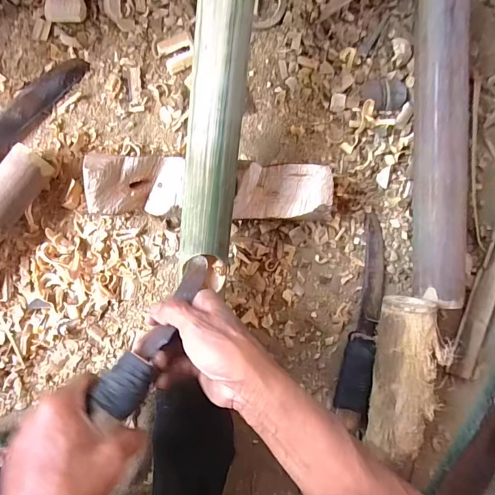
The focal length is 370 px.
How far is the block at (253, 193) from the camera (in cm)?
47.0
